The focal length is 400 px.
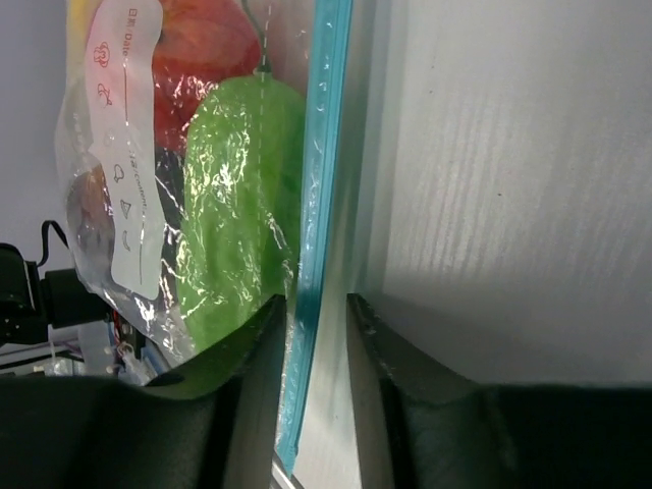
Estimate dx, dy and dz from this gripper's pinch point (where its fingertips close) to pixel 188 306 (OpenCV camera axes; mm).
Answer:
(-49, 2, 3)

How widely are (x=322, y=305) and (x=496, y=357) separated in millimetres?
75

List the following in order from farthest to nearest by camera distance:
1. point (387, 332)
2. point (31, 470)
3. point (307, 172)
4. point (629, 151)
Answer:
point (307, 172), point (387, 332), point (629, 151), point (31, 470)

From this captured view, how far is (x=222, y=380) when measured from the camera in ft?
0.237

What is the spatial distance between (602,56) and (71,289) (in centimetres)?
46.5

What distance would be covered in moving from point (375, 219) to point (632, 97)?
0.249ft

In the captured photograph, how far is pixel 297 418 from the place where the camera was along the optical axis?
14.7 cm

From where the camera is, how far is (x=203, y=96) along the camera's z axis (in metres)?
0.135

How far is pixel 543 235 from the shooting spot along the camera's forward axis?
0.094 metres

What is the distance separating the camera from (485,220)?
106 mm

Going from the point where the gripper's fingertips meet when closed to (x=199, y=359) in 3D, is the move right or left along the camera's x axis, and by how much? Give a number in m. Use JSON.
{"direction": "left", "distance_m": 0.024}

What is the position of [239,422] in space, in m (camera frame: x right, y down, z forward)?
(-0.014, 0.029, 0.066)

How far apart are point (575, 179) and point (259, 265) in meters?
0.098

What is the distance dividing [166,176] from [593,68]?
0.129 metres

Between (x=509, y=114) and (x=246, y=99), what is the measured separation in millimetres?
81

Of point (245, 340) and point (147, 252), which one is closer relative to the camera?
point (245, 340)

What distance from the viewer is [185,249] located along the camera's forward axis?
146mm

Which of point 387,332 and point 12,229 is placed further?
point 12,229

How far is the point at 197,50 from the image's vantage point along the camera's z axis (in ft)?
0.446

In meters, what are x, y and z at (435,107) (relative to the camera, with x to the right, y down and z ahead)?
(0.031, -0.040, 0.113)

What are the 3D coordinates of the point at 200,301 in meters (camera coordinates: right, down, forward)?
(-0.047, 0.020, 0.149)

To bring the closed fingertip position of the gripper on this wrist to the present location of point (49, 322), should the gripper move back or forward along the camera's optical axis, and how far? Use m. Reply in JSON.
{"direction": "forward", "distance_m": 0.249}

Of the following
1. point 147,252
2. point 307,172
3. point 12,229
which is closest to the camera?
point 307,172

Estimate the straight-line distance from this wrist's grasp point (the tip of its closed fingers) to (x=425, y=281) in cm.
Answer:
4.4

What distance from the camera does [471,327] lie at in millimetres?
112

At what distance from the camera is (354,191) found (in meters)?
0.143

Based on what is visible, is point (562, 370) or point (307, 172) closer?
point (562, 370)
